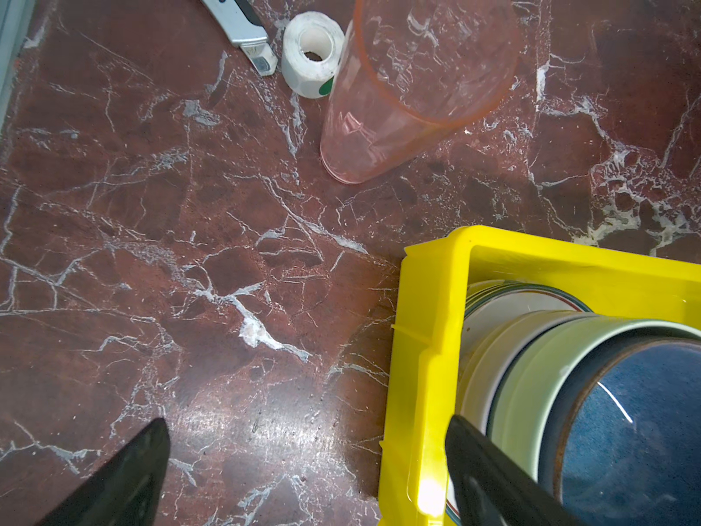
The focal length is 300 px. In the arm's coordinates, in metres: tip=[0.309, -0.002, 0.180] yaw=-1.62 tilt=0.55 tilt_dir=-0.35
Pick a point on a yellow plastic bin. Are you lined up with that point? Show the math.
Yellow plastic bin: at (428, 355)
Going straight down, the gripper lands at: (269, 335)
Gap right in the image ≈ 0.091 m
Gap up in the image ≈ 0.002 m
Image right, in the arm's axes = (cos(yaw), sin(yaw)) = (cos(-1.62), sin(-1.62)) = (-0.049, -0.999)
Image up, in the arm's axes = (-sin(yaw), cos(yaw)) = (0.999, -0.049)
Move = gap right * image right + gap up * image up = 0.091 * (-0.049, -0.999) + 0.002 * (0.999, -0.049) = (-0.002, -0.091) m
Goal = tip + move = (0.309, -0.002) + (-0.002, -0.091) = (0.307, -0.093) m
Length of the move = sqrt((-0.002)^2 + (-0.091)^2) = 0.091 m
Lined up (within 0.02 m)? 0.091 >= 0.02, so no
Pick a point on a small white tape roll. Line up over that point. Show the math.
Small white tape roll: at (314, 35)
Going straight down, the gripper lands at: (269, 335)
Gap right in the image ≈ 0.033 m
Gap up in the image ≈ 0.236 m
Image right, in the arm's axes = (cos(yaw), sin(yaw)) = (cos(-1.62), sin(-1.62)) = (-0.049, -0.999)
Image up, in the arm's axes = (-sin(yaw), cos(yaw)) = (0.999, -0.049)
Move = gap right * image right + gap up * image up = 0.033 * (-0.049, -0.999) + 0.236 * (0.999, -0.049) = (0.234, -0.045) m
Goal = tip + move = (0.309, -0.002) + (0.234, -0.045) = (0.543, -0.047) m
Length of the move = sqrt(0.234^2 + (-0.045)^2) = 0.238 m
Lined up to begin with (within 0.02 m)? 0.238 >= 0.02, so no
